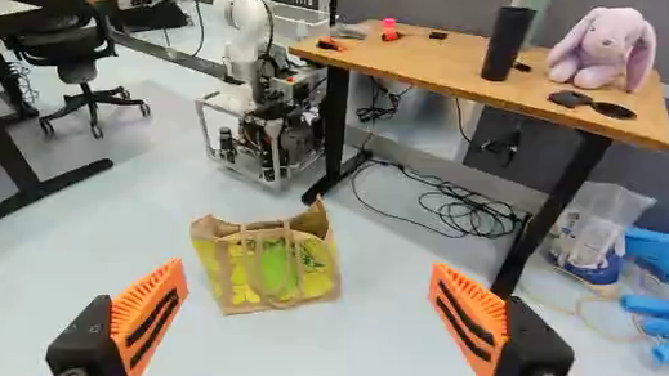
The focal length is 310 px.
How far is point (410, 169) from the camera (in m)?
1.790
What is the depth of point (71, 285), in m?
1.193
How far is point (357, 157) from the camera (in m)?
1.817
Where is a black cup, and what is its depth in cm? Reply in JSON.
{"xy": [507, 45], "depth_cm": 84.3}
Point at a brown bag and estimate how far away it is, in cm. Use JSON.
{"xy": [270, 274], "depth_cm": 109.4}
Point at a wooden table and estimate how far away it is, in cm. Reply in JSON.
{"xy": [449, 72], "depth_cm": 94.5}
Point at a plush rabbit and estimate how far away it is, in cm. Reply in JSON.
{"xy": [606, 48], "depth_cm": 79.0}
